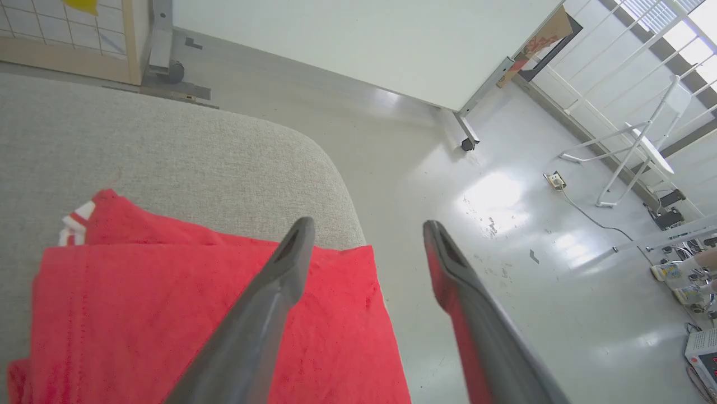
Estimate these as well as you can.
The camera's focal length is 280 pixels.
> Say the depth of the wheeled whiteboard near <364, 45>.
It's about 35.8 in away.
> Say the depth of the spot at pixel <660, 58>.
It's about 82.1 in away.
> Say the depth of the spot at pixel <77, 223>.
It's about 6.7 in away.
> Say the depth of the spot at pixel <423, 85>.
It's about 44.0 in away.
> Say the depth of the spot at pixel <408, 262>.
It's about 29.9 in away.
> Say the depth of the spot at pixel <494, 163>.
It's about 54.6 in away.
